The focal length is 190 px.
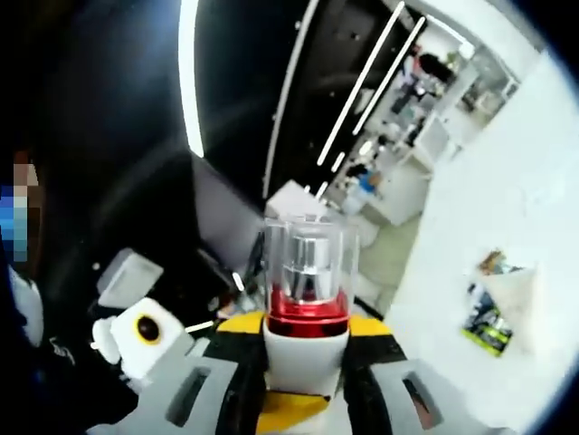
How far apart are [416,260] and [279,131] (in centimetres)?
338.0

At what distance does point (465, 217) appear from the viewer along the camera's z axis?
15.99 inches

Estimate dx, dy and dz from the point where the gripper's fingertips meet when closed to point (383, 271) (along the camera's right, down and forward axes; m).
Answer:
(1.141, 0.572, 2.362)

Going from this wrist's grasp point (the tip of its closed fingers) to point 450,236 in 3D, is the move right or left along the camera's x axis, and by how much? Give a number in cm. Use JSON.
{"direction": "right", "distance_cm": 42.8}

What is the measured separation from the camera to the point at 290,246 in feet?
0.267

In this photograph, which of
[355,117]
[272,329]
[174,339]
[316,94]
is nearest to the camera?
[272,329]

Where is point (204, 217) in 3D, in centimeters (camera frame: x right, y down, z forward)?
(-42.9, -4.0, 77.9)

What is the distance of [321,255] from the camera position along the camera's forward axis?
0.268 feet

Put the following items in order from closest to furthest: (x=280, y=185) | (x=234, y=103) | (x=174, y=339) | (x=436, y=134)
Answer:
1. (x=174, y=339)
2. (x=436, y=134)
3. (x=234, y=103)
4. (x=280, y=185)

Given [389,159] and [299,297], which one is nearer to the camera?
[299,297]

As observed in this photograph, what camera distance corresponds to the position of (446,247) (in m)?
0.431

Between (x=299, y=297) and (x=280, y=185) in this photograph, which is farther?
(x=280, y=185)

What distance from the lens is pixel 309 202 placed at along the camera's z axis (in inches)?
187.08

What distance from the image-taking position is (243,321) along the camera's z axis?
90mm

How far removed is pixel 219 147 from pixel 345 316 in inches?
116.38

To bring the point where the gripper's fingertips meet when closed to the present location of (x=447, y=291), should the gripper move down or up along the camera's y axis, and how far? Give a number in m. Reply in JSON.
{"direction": "down", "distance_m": 0.091}

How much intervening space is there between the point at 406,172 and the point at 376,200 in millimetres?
683

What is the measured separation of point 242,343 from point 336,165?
17.434 feet

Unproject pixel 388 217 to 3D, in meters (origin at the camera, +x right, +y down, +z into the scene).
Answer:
(1.401, -0.143, 2.868)

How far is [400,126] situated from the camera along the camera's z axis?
3.489 m

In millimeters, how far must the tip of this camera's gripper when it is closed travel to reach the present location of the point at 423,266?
511

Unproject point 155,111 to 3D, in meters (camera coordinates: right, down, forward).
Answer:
(-1.435, -1.127, 1.213)

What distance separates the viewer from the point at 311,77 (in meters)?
2.625

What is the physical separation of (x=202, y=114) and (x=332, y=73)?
2667 millimetres

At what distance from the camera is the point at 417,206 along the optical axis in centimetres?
243.5

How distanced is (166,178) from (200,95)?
1077 mm

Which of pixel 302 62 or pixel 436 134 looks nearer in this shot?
pixel 436 134
